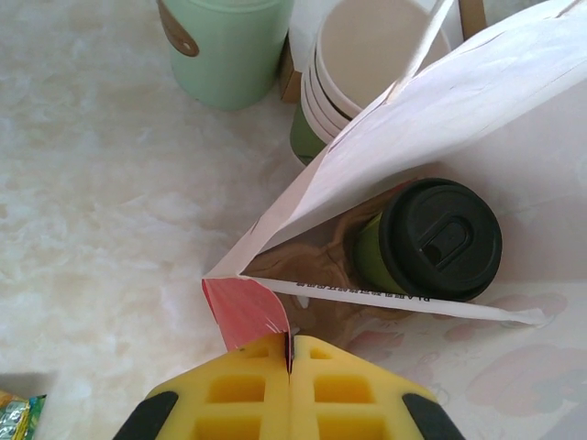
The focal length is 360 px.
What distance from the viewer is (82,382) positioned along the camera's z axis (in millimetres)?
296

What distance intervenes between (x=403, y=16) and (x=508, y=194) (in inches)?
5.19

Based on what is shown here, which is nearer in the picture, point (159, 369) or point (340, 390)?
point (340, 390)

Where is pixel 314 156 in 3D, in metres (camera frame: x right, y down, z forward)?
(0.023, -0.057, 0.310)

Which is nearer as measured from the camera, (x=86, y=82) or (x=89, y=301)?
(x=89, y=301)

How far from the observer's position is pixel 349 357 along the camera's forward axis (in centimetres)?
7.9

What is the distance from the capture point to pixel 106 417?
0.295m

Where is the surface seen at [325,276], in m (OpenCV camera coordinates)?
(0.033, 0.047, 0.321)

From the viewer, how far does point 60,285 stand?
0.305 metres

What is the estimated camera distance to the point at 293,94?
356 millimetres

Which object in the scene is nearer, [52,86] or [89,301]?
[89,301]

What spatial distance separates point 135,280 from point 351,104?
0.771 feet

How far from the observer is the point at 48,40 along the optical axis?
335 mm

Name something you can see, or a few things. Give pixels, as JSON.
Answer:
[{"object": "bag", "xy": [476, 101]}]

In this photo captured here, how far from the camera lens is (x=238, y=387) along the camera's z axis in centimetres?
7.2

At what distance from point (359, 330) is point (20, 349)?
28.1 centimetres

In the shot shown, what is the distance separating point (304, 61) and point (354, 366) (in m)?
0.316

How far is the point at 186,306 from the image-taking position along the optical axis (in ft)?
1.053
